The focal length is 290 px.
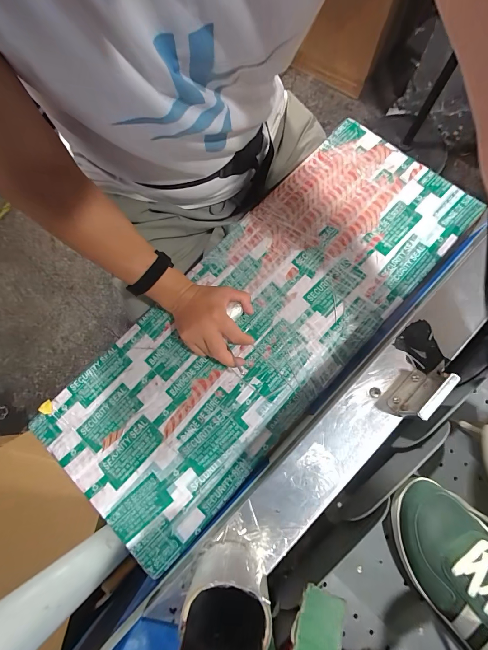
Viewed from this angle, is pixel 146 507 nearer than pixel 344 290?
Yes

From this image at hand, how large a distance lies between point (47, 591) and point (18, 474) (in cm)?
46.0

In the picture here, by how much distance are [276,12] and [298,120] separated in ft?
1.219

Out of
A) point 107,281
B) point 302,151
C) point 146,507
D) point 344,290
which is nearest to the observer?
point 146,507

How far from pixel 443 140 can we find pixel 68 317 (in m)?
1.921

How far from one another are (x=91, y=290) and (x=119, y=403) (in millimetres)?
1004

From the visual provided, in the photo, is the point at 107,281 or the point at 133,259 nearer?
the point at 133,259

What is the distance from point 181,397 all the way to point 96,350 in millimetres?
920

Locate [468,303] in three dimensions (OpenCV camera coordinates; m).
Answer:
(0.332, -0.030, 0.432)

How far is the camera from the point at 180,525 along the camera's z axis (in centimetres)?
42.0

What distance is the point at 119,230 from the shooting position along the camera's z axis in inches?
15.52

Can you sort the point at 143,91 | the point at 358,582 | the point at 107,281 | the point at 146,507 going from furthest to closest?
the point at 107,281, the point at 146,507, the point at 358,582, the point at 143,91

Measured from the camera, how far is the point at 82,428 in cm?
46.4

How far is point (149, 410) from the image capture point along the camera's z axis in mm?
470

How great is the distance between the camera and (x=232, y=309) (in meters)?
0.472

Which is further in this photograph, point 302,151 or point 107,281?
point 107,281

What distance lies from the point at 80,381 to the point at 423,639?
601 mm

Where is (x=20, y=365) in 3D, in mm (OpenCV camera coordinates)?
(-994, 182, 1254)

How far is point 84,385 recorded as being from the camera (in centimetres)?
48.3

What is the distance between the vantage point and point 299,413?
460mm

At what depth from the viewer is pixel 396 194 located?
558mm

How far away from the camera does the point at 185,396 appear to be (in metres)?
0.473

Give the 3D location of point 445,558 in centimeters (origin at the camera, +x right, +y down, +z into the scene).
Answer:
(23.4, 27.0, 32.2)
